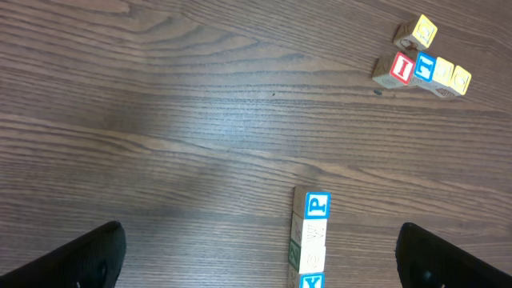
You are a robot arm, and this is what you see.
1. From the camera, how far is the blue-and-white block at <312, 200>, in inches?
roughly 11.0 in
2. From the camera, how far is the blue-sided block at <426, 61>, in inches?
roughly 12.3 in
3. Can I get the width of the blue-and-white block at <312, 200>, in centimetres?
roughly 3.9 cm
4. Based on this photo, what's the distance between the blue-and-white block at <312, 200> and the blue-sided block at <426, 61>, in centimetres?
roughly 22.1 cm
